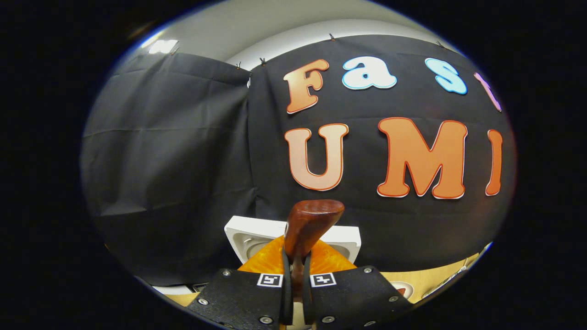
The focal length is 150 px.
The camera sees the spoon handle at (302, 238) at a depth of 85 mm.
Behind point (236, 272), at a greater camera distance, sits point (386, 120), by 354 mm.
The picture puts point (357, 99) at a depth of 465 mm.
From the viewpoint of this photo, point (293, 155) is 662 mm away.
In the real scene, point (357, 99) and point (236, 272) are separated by 610 mm, point to point.
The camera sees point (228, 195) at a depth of 855 mm.
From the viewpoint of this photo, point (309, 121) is 606 mm away.
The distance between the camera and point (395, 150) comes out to 412 mm.
